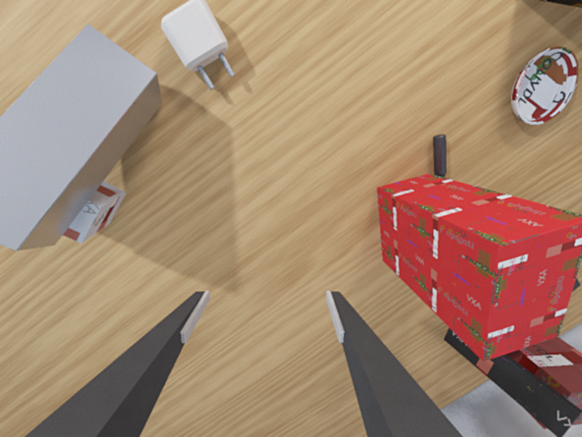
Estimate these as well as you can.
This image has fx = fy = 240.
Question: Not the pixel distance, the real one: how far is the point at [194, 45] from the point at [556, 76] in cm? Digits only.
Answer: 34.9

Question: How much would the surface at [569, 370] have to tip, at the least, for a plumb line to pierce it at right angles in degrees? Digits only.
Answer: 90

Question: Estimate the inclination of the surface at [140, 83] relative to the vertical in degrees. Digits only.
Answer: 64

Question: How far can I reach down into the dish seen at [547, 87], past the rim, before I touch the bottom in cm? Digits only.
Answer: 1.1

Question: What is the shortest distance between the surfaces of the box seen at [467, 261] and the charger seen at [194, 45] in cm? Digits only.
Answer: 17.2

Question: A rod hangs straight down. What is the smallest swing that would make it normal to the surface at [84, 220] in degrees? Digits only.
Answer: 0

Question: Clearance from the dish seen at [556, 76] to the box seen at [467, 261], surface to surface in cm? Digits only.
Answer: 9.7

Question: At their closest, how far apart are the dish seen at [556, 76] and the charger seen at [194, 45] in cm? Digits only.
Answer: 26.6

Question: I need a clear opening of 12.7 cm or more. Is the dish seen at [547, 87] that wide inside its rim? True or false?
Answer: false

